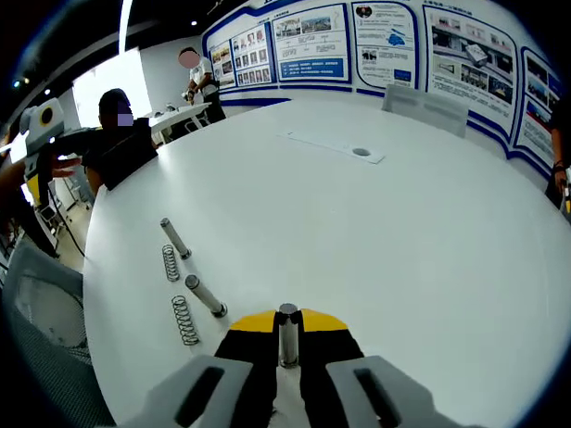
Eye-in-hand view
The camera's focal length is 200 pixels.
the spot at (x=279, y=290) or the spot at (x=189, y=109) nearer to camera the spot at (x=279, y=290)
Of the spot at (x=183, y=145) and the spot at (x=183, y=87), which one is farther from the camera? the spot at (x=183, y=87)
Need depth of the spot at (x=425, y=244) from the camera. ~0.193 m
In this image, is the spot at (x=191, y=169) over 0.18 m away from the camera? yes
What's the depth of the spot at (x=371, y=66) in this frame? ~1.453 m
